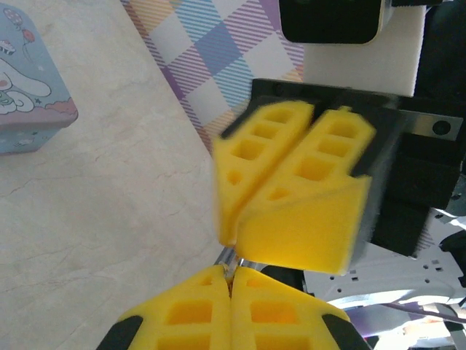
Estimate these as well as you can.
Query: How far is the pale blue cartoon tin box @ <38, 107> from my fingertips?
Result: 0.262 m
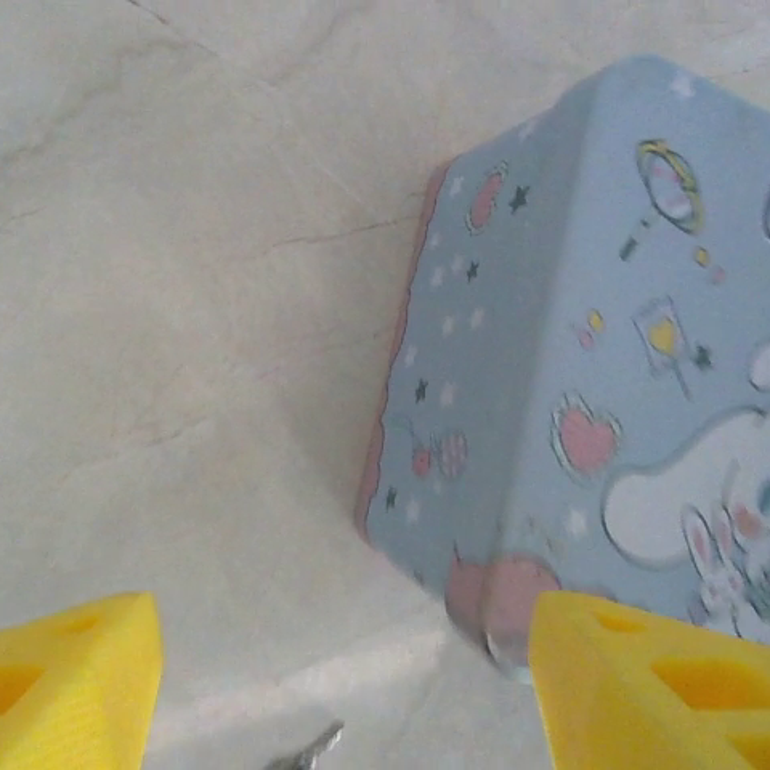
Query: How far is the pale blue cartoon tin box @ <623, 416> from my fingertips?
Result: 0.073 m
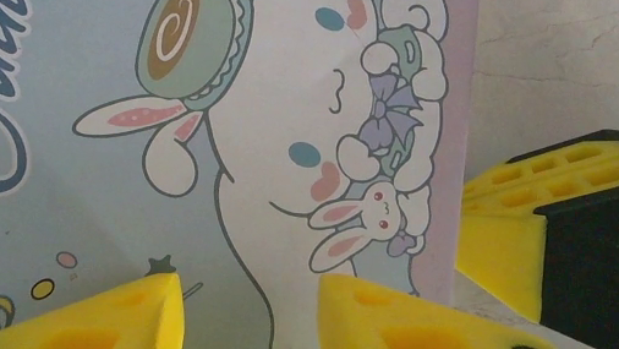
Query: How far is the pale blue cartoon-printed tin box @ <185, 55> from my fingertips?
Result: 0.051 m
